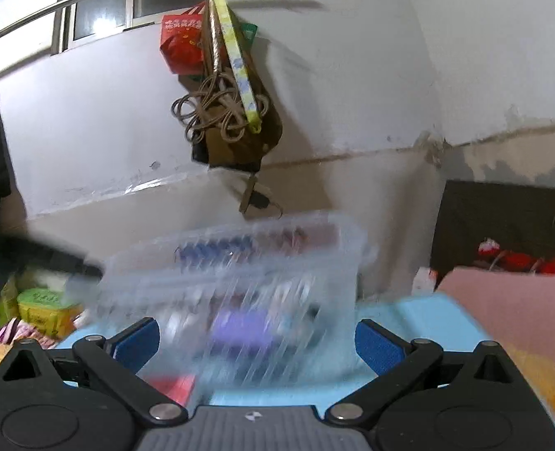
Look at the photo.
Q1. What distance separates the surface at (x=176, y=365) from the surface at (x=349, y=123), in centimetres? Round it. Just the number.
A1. 111

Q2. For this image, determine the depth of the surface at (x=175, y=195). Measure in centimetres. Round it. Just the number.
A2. 107

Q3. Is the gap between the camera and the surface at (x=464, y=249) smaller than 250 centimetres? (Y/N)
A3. Y

